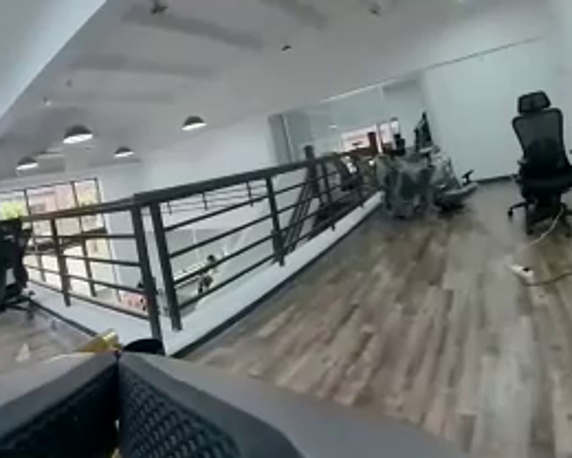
Operator: What depth would a depth sensor at the camera report for the spot at (80, 9)? Measure in cm.
Robot: approx. 150 centimeters
Operator: Please tell me the depth of the spot at (73, 322) as seen from the camera. Measure in cm.
Robot: approx. 223 centimeters
Operator: Does the spot at (427, 223) appear closer to the camera than the spot at (412, 300) in this picture?
Robot: no
Operator: Camera distance of the spot at (31, 97)? Measure in cm.
Robot: approx. 225 centimeters
Operator: What's the camera's distance to the spot at (311, 377)? Measure in cm.
Robot: approx. 170 centimeters
Operator: Find the depth of the spot at (405, 236). Measure in cm.
Robot: approx. 392 centimeters
